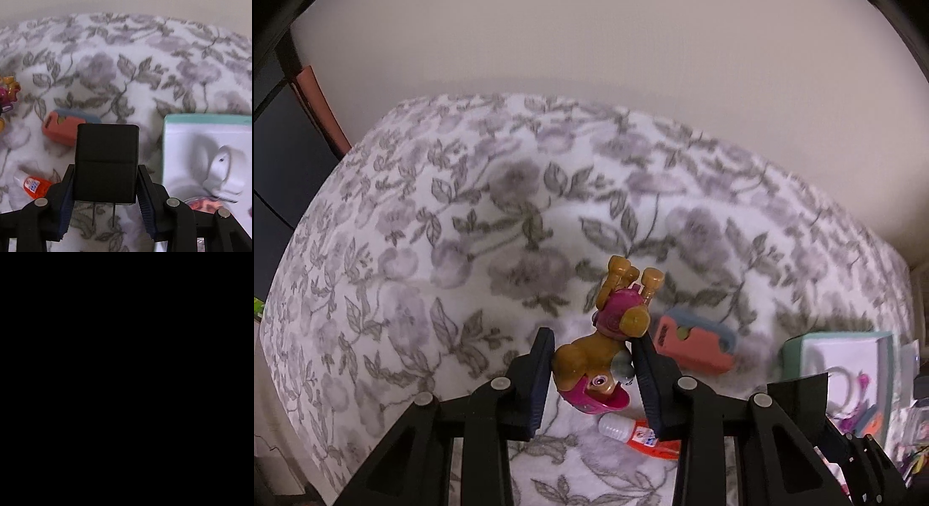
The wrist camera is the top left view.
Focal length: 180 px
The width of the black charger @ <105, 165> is 3.8 centimetres.
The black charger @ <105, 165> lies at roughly 10.3 centimetres from the camera.
